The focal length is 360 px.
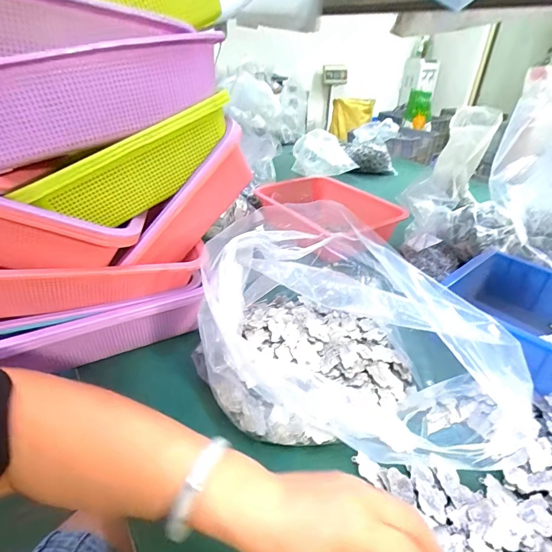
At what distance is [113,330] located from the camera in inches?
17.12

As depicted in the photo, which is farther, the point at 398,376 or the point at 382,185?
the point at 382,185

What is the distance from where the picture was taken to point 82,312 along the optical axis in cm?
42.2

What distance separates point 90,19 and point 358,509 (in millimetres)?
422

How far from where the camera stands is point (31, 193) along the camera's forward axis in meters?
0.336

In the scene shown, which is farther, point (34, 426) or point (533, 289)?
point (533, 289)

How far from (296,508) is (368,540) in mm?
43

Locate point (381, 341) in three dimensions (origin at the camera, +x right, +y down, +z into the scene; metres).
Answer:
(0.143, 0.089, 0.491)

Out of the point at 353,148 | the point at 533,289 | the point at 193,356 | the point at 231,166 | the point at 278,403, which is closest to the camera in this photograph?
the point at 278,403

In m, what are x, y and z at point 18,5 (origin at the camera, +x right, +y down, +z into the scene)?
(-0.195, -0.205, 0.274)

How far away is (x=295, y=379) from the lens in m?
0.410

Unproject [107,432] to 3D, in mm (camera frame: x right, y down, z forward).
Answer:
(-116, 108, 250)

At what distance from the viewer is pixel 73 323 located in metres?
0.411

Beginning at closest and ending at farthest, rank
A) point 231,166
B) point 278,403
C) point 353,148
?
point 278,403 → point 231,166 → point 353,148

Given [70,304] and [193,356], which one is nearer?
[70,304]

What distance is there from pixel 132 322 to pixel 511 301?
1.966 ft

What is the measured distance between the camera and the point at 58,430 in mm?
245

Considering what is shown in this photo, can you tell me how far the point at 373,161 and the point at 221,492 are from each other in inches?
44.99

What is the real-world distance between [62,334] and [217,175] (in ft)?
0.824

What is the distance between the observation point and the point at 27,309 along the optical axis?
0.399 m

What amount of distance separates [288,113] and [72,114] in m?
1.195

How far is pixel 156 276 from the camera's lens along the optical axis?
17.95 inches

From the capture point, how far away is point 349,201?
849mm
